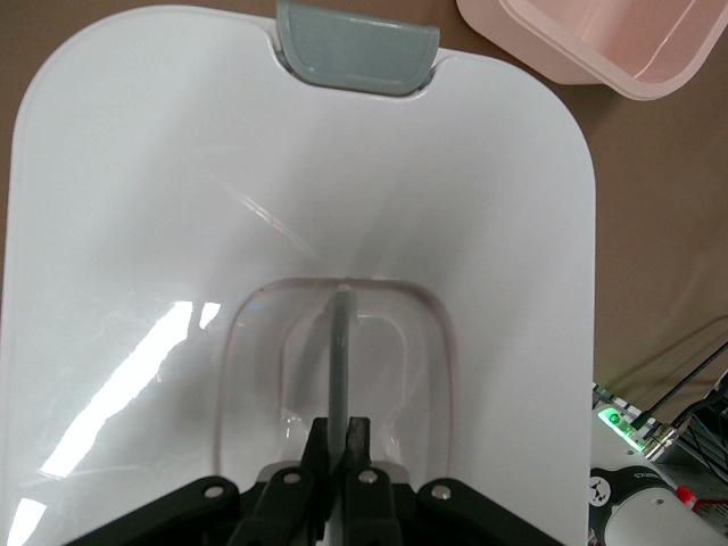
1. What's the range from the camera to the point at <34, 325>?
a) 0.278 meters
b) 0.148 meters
b)
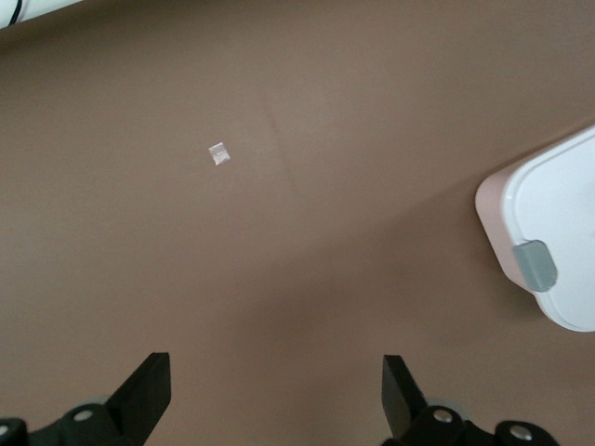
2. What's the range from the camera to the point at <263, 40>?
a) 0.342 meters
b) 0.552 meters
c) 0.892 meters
b)
